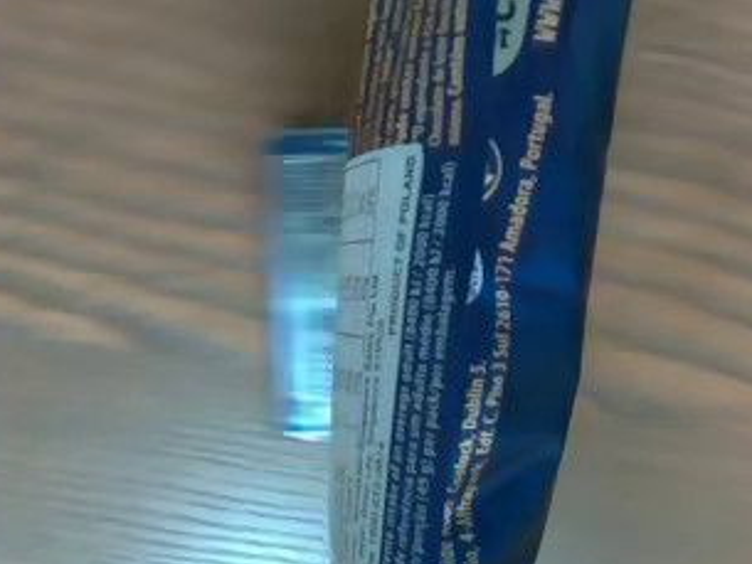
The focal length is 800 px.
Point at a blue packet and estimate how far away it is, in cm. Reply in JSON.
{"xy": [496, 30], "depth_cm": 7.1}
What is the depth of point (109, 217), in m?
0.219
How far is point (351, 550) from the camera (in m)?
0.078
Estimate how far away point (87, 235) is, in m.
0.219
